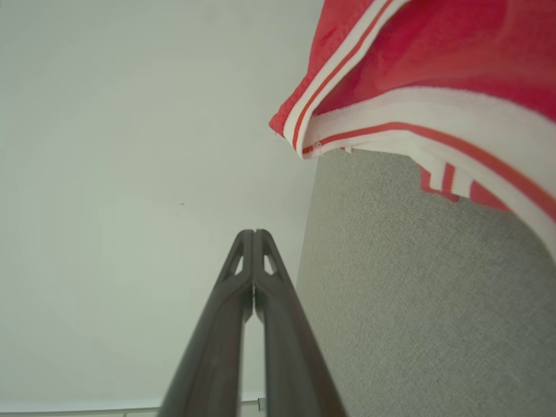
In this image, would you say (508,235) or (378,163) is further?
(378,163)

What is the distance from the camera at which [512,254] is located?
0.415 feet

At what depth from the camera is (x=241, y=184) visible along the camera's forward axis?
1.911 ft

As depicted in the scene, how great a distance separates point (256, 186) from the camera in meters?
0.590

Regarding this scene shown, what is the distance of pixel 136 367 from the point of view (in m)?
0.726

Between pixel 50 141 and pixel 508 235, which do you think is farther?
pixel 50 141

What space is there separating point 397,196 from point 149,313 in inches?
25.27

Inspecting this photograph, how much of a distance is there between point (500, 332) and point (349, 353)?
187 mm

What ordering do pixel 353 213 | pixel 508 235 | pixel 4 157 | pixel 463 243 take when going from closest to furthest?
pixel 508 235, pixel 463 243, pixel 353 213, pixel 4 157

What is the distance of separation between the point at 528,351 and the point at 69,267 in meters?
0.716

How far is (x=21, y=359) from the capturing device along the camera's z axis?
649 mm

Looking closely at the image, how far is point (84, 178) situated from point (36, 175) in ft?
0.278

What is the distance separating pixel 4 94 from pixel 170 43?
288 mm

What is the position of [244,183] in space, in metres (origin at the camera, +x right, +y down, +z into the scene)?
(-0.068, -0.052, 0.582)

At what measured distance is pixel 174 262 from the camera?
0.609m

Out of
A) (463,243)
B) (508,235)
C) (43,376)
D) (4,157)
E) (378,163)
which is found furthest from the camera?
(43,376)

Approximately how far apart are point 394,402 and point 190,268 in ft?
1.620

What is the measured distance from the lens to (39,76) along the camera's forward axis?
435mm

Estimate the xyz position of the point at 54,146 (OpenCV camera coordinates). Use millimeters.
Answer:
(-399, -112, 485)

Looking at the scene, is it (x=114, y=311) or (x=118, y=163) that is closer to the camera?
(x=118, y=163)

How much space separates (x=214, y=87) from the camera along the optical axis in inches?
19.31

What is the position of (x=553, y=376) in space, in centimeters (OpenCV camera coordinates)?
(10.7, 6.5, 11.0)

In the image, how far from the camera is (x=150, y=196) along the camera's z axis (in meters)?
0.549
